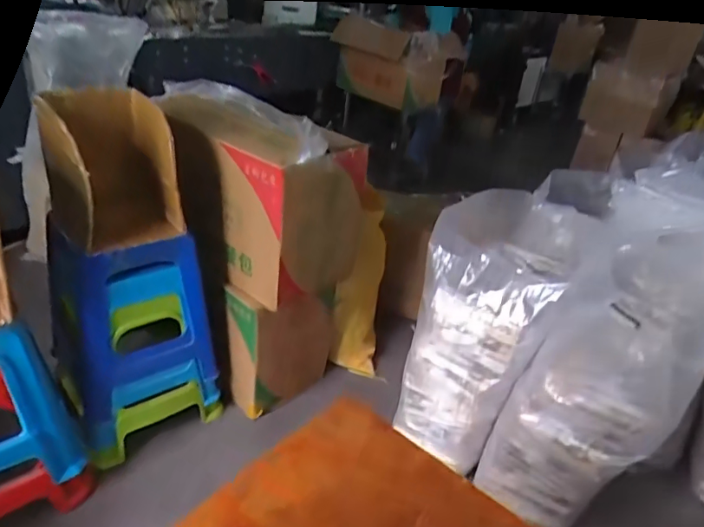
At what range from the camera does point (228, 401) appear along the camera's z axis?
1.560 meters

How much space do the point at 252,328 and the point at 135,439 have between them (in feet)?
1.440

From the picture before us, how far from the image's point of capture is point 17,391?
104.4 centimetres

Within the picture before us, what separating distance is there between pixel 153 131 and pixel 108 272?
1.071 ft

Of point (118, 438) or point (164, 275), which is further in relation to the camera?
point (118, 438)

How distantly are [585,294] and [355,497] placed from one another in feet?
2.455

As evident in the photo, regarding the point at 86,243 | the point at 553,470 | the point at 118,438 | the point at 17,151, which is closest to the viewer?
the point at 86,243

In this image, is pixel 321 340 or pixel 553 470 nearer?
pixel 553 470

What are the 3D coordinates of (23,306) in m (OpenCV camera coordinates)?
(-1.307, 0.171, 2.081)

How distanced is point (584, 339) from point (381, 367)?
0.774 meters

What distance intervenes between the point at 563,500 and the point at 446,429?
12.38 inches

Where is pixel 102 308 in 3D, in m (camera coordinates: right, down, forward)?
(-0.575, 0.103, 1.206)

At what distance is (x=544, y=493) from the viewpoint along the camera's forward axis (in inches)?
48.57

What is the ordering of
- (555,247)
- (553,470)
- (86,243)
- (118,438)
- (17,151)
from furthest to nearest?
(17,151) > (555,247) > (118,438) > (553,470) > (86,243)

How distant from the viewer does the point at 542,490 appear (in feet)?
4.052

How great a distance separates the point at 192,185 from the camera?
1.281m

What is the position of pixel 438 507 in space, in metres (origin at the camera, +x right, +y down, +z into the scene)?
(0.104, 0.295, 0.632)

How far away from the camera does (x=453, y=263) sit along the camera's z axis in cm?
123.8

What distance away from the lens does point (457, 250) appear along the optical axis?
1.231 metres

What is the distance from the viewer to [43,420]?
44.15 inches

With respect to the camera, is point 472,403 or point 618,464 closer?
point 618,464

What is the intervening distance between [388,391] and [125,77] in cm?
138.0

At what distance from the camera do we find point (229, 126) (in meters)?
1.333
